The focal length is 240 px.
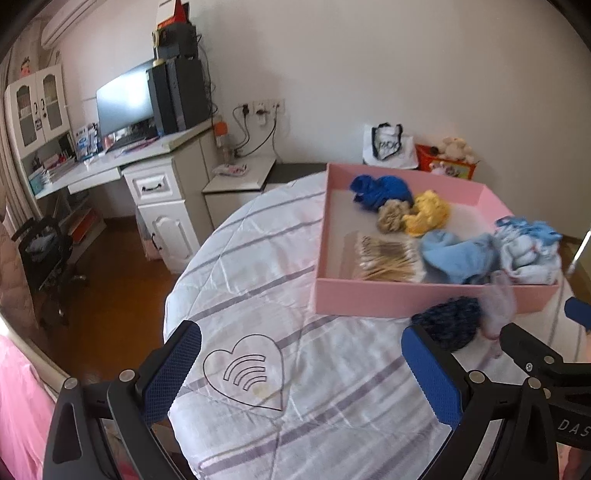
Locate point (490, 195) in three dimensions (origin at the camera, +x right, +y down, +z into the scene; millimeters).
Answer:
(336, -84, 313)

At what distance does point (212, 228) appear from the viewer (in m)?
1.319

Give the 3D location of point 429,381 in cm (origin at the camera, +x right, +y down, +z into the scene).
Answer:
(5.3, 5.5, 7.3)

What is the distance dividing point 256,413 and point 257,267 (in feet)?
0.546

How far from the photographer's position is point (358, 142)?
1.310m

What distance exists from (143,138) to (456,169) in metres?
1.782

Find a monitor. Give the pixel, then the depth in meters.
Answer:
[125,98], 1.049 meters

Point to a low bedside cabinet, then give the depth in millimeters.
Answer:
(241, 179), 1199 millimeters

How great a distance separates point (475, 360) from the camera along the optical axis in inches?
6.58

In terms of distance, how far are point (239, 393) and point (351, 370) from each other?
9.9cm

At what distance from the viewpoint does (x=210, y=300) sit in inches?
9.80

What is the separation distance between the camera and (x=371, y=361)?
18.6cm

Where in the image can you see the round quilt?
(299, 264)

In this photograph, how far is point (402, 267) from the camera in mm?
234

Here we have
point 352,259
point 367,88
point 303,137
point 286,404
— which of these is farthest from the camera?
point 303,137

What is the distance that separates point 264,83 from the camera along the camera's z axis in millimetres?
1142

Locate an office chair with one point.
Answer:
[44,252]

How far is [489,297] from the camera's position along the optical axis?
0.171 metres

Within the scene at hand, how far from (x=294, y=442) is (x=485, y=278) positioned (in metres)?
0.239

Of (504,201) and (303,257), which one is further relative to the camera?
(504,201)

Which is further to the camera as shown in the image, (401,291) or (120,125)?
(120,125)

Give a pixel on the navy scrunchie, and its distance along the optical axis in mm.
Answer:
(450,326), 173 mm
